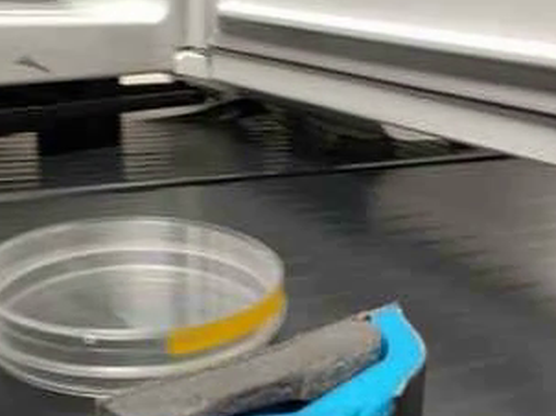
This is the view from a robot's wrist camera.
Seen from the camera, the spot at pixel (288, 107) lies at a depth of 597 mm.
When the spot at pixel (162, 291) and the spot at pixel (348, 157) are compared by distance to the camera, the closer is the spot at pixel (162, 291).
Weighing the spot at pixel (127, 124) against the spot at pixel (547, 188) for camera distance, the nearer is the spot at pixel (547, 188).
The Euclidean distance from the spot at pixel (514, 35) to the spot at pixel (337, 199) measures 117 mm.
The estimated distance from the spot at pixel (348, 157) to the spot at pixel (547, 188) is 115 mm.
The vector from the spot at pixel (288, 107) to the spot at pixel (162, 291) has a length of 342 mm.
